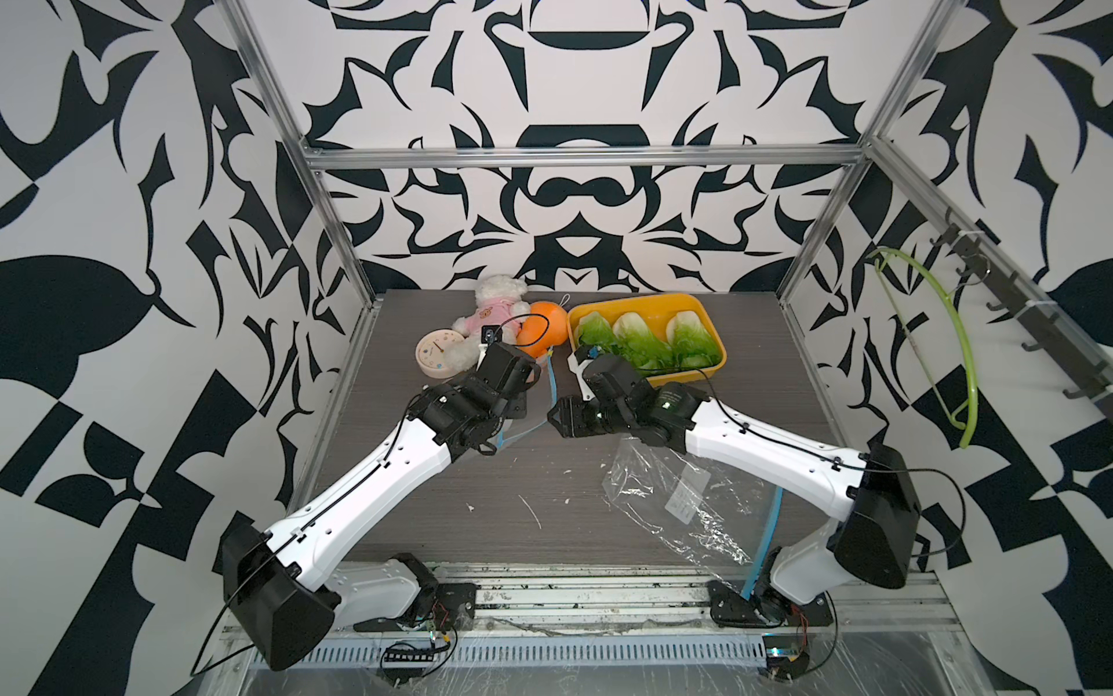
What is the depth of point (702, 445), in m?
0.531
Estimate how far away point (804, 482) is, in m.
0.462
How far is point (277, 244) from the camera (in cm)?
88.2
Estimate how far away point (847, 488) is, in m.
0.439
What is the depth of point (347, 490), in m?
0.438
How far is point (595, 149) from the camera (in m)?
0.953
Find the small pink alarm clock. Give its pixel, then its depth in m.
(430, 359), 1.051 m
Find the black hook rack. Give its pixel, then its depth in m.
(1097, 383), 0.514 m
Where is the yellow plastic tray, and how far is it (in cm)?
(668, 334), 108.2 cm
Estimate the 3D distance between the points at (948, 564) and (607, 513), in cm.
59.2
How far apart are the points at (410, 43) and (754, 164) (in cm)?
75.4
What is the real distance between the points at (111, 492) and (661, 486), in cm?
83.7
